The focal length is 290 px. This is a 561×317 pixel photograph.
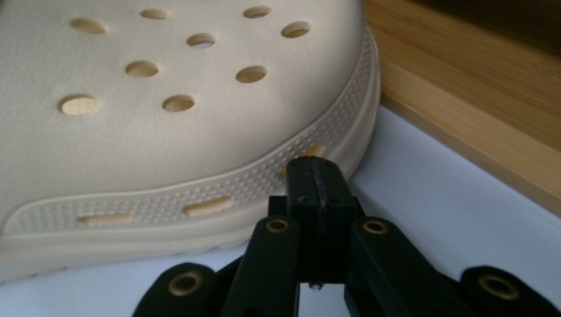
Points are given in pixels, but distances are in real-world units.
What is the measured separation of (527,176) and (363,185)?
64 millimetres

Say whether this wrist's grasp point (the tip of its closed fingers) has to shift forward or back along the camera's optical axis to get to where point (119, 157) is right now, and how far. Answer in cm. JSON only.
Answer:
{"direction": "back", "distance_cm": 2.8}

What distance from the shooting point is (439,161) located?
0.437 ft

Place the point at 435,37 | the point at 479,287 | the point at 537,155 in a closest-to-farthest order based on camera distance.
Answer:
the point at 479,287 → the point at 537,155 → the point at 435,37

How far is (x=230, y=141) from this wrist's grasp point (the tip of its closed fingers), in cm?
3.6

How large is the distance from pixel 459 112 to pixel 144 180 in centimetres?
13.8

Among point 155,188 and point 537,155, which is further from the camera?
point 537,155

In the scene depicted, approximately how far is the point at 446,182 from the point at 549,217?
38 millimetres

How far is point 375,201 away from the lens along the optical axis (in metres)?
0.129

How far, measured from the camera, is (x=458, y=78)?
15.2 cm

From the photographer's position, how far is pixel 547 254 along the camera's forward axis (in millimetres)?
107

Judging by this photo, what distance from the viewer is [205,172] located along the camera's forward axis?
0.087 meters

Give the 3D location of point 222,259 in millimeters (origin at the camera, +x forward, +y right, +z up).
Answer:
(113, -22, -40)

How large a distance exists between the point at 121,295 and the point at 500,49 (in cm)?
22.0

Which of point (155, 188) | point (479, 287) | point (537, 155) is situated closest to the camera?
point (479, 287)

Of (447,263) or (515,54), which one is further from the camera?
(515,54)

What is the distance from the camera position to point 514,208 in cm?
11.7

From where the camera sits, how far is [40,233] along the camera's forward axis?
0.090m

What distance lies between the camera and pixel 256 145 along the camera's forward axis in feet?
0.294

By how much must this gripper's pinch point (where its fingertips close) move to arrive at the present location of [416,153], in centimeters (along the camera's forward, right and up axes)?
(2.5, 5.6, 0.9)

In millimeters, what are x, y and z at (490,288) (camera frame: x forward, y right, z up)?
(54, 40, -25)

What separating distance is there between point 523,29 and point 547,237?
118mm

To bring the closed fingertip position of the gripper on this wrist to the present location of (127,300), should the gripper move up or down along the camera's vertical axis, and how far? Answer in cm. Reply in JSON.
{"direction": "down", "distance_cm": 4.9}

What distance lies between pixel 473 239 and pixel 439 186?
0.081ft

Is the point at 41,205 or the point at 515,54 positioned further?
the point at 515,54

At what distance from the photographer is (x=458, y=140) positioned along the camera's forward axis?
0.129 metres

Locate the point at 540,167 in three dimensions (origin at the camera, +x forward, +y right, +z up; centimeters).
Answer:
(11.6, 10.6, -0.4)
